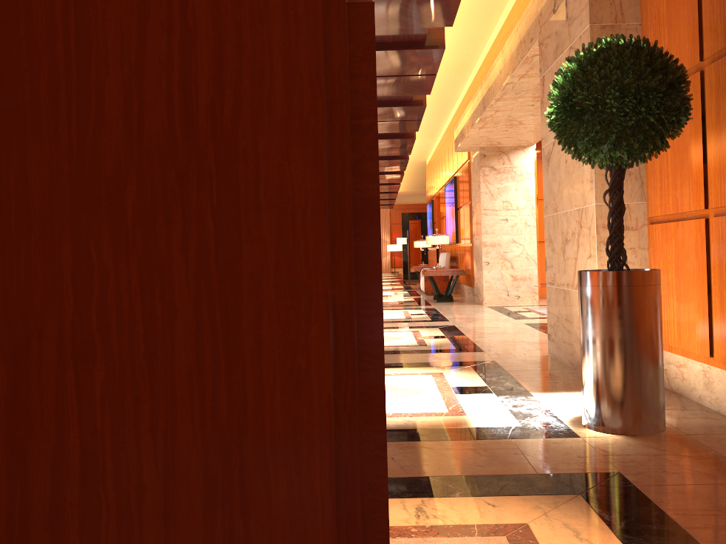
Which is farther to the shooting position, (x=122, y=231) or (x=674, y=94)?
(x=674, y=94)

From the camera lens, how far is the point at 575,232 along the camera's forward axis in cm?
476

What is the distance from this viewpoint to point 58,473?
58 centimetres

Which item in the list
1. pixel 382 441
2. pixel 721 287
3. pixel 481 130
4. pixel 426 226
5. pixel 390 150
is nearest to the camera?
pixel 382 441

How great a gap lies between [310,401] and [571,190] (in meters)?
4.60

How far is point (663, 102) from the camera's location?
9.77 feet

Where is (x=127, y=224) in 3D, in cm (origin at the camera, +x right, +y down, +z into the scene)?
(-20, -4, 57)

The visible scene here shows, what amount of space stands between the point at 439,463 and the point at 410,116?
29.6ft

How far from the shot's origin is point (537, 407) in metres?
3.75

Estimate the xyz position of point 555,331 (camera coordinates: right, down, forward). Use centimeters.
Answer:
(159, 49, 542)

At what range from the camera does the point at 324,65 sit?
1.91 feet

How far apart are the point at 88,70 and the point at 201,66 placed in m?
0.10

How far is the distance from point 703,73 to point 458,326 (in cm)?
491

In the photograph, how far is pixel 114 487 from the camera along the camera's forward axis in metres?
0.58

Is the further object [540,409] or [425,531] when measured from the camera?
[540,409]

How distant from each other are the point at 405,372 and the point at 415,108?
656 centimetres

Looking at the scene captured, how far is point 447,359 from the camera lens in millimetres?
5585

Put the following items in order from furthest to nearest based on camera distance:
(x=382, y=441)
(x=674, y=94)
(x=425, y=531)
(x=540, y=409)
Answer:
(x=540, y=409)
(x=674, y=94)
(x=425, y=531)
(x=382, y=441)

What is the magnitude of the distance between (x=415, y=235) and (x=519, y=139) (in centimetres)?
2528

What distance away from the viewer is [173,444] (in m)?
0.57

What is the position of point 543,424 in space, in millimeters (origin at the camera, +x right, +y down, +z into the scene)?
(932, 783, 3395)

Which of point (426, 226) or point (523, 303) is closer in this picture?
point (523, 303)

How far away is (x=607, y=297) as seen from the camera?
315 cm
